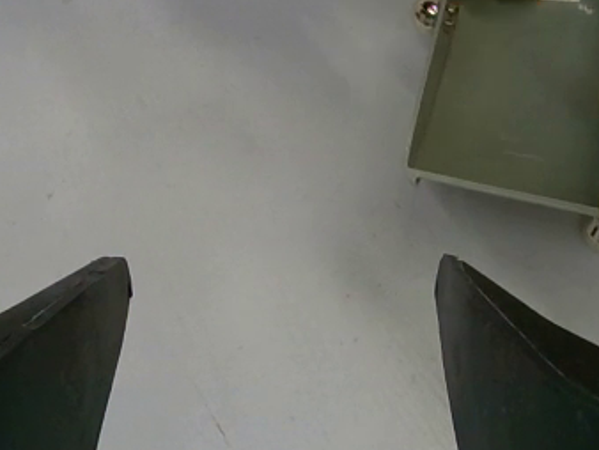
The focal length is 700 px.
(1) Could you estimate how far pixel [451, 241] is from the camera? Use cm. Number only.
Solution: 37.0
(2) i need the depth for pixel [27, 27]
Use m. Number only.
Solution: 0.460
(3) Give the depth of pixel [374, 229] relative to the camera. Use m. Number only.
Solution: 0.378
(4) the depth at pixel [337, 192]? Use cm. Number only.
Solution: 38.9
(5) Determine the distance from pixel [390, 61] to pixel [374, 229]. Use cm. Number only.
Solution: 10.9
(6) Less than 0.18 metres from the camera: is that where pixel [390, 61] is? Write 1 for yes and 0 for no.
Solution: 0
